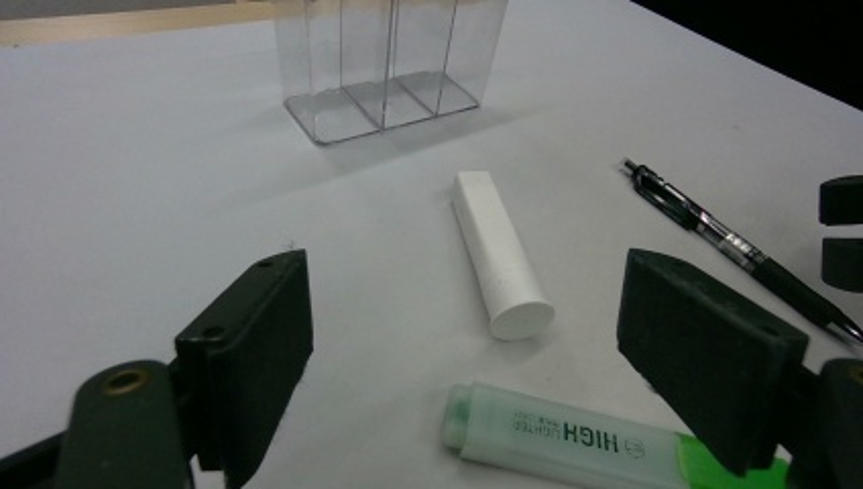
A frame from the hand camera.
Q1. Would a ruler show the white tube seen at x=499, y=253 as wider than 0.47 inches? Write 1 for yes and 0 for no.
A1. 1

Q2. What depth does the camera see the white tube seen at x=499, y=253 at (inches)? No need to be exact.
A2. 7

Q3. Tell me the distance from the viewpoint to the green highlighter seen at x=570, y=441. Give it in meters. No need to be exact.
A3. 0.15

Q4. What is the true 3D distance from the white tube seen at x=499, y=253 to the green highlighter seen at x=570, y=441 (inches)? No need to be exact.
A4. 3

